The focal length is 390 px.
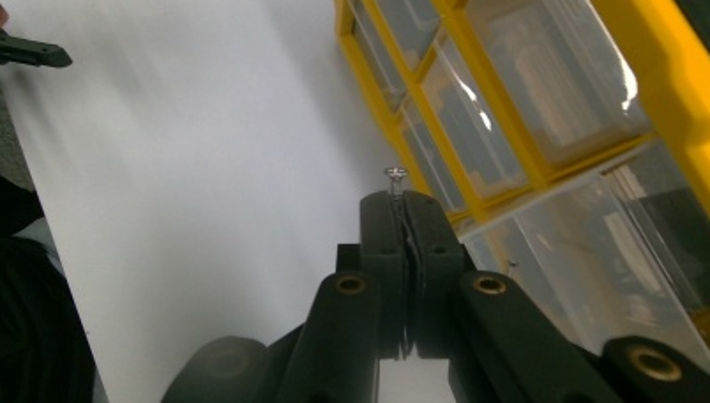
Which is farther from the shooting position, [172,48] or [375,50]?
[172,48]

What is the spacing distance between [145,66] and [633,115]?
463mm

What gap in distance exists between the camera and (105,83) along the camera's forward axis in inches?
16.76

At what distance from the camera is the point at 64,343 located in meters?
0.436

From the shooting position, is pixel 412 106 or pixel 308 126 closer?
pixel 412 106

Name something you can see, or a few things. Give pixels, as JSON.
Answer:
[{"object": "small silver screw", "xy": [394, 175]}]

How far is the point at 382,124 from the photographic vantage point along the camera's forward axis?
427mm

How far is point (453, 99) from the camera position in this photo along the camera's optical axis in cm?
28.0

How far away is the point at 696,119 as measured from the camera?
0.409 ft

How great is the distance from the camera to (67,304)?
0.460 meters

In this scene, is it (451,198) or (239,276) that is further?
(239,276)

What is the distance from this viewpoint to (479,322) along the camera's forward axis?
6.1 cm

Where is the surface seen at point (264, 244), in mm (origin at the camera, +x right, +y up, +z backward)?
(-96, -46, -409)

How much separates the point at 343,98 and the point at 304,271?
20.3cm

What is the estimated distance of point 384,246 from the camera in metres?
0.083

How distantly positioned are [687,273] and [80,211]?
51.7 cm

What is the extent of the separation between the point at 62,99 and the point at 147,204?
0.151 metres

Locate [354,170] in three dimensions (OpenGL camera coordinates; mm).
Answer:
(-1, 35, -433)
